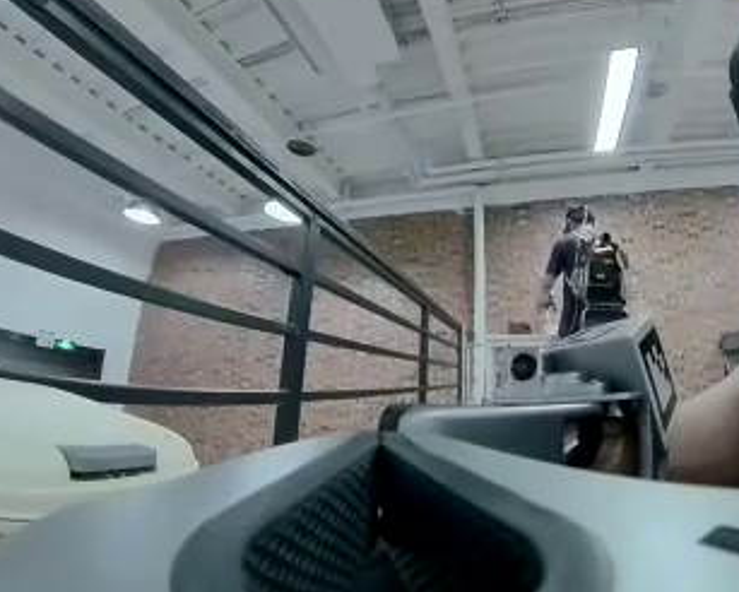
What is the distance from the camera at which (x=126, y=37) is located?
0.513m

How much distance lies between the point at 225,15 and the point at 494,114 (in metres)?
2.892

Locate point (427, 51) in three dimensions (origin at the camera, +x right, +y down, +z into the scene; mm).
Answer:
(528, -2214, 2834)

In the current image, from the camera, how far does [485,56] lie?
2.791m

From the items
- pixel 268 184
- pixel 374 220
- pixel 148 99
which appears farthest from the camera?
pixel 374 220

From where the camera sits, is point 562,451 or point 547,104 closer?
point 562,451

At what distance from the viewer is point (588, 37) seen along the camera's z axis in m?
2.380

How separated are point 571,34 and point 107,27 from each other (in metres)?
3.442

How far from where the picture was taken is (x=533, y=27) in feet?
7.909

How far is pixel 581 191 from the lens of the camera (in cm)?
393.4

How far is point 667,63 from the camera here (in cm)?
229.8

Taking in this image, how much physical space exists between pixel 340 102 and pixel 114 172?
11.753 ft

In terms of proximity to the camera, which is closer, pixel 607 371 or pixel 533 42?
pixel 607 371

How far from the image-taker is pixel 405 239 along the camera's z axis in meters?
4.744

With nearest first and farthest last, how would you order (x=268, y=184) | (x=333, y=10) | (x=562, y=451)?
1. (x=562, y=451)
2. (x=268, y=184)
3. (x=333, y=10)

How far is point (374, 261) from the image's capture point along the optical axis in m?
1.683

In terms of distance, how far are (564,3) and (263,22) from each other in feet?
8.489

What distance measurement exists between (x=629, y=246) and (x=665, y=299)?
2.414 feet

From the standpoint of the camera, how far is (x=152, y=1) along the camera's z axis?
6.960 ft

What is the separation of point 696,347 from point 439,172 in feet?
11.892

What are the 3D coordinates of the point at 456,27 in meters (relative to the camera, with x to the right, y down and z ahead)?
(0.737, -2.252, 2.523)

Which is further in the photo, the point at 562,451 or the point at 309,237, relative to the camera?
the point at 309,237

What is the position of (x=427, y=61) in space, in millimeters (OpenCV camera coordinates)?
(544, -2190, 2950)
